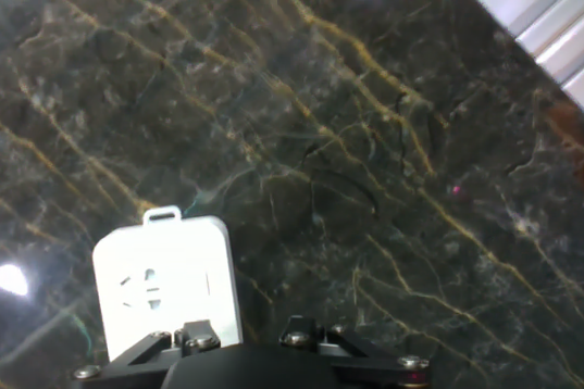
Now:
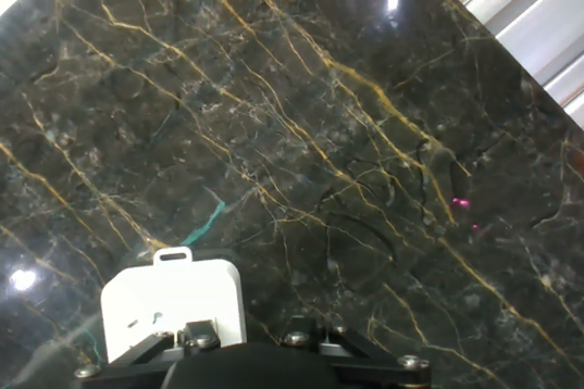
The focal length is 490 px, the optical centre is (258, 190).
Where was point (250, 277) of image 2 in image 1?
[238, 234]
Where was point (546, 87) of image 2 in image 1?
[519, 37]
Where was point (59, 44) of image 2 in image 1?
[42, 6]
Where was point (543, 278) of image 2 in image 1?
[518, 224]
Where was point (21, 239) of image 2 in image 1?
[10, 205]
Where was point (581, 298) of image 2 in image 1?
[554, 241]
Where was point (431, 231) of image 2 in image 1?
[410, 183]
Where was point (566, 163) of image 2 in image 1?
[537, 111]
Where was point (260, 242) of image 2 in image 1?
[247, 200]
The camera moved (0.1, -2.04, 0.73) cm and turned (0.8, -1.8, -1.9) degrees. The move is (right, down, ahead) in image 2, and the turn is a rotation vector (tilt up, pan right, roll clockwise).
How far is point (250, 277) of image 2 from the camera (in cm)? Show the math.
In image 1: (238, 234)
Lens distortion: small
Corrected for the turn = (238, 234) rotated by (-0.8, 1.8, 1.9) degrees = (252, 240)
Parallax in y = 240 - 277 = -37 px
Pixels from centre = 240 - 190 = 50 px
Depth = (focal length × move down - pixels from centre × move ahead) / parallax = (490 × (-2.04) - 50 × 0.73) / (-37) = (-999.6 - 36.5) / (-37) = -1036.1 / (-37) = 28.0 cm
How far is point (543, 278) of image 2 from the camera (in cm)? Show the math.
In image 1: (518, 224)
Lens distortion: small
Corrected for the turn = (518, 224) rotated by (-0.8, 1.8, 1.9) degrees = (537, 241)
Parallax in y = 241 - 278 = -37 px
Pixels from centre = 241 - 190 = 51 px
Depth = (focal length × move down - pixels from centre × move ahead) / parallax = (490 × (-2.04) - 51 × 0.73) / (-37) = (-999.6 - 37.23) / (-37) = -1036.83 / (-37) = 28.0 cm
